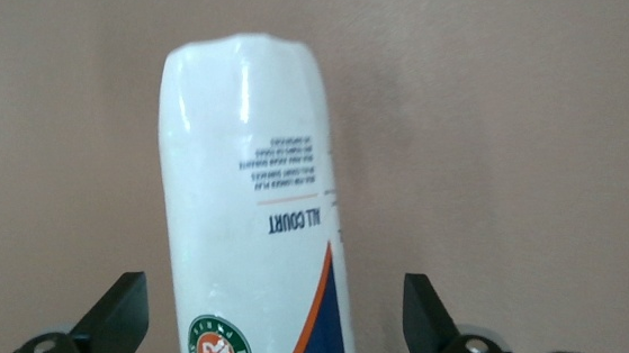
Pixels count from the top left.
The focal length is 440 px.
How far left/right must the TCP travel to sit in line with the can located at x=249, y=198 in centimeters?
Answer: Left: 0.9 centimeters.
What's the vertical misalignment between the gripper heading and the can located at x=249, y=198, seen in the wrist cam?
[a] down: 4.0 centimeters
[b] up: 4.0 centimeters
Answer: b
